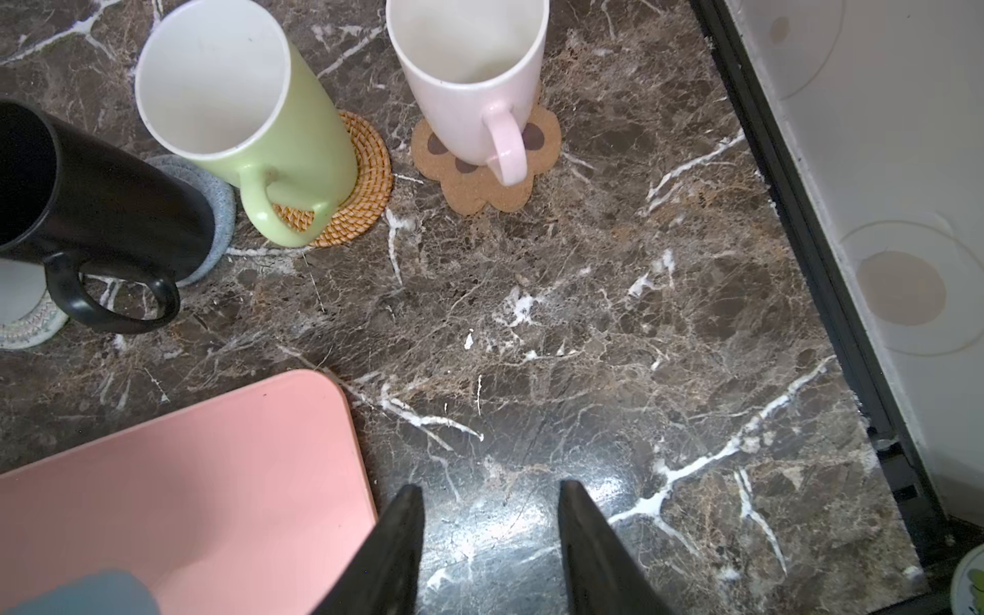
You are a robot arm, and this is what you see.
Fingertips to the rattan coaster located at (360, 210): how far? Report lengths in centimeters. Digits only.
24
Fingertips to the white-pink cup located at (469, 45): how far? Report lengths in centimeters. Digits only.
24
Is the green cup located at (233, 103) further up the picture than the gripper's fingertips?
yes
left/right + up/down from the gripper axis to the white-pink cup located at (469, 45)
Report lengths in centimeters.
left: 2, up: 13
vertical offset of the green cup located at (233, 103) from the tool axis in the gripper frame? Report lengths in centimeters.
up: 10
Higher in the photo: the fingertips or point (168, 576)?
the fingertips
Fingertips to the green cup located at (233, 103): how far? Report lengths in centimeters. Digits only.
27
